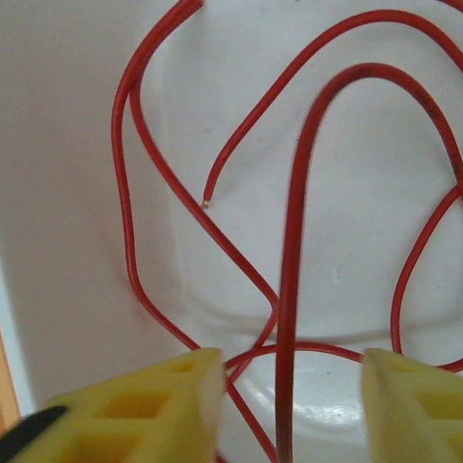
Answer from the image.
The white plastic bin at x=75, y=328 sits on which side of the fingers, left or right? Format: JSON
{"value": "left"}

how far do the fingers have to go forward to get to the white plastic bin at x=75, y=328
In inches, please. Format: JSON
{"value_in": 0.8}

